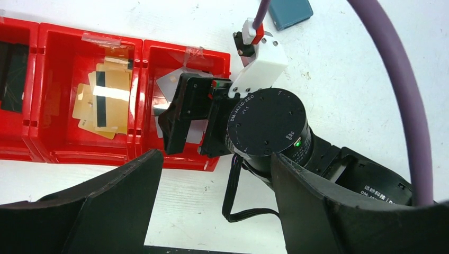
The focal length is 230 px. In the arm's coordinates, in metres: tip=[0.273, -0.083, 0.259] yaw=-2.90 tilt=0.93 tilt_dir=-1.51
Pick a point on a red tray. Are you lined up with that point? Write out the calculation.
Red tray: at (17, 30)
Where the gripper would land if it went straight down: (187, 142)
Error right in the picture ≈ -0.218 m
Error up in the picture ≈ 0.142 m
Picture right, in the arm's axes = (cos(yaw), sin(yaw)) = (cos(-2.90), sin(-2.90)) = (-0.971, -0.239)
Picture up, in the arm's axes = (-sin(yaw), cos(yaw)) = (0.239, -0.971)
Move = error right × picture right + error up × picture up = -0.218 × (-0.971, -0.239) + 0.142 × (0.239, -0.971) = (0.246, -0.086) m
New position = tip + move = (0.273, -0.083) + (0.246, -0.086) = (0.519, -0.169) m
Length of the move = √(0.246² + (-0.086)²) = 0.261 m
Lined up (within 0.02 m)? 0.261 ≥ 0.02, so no
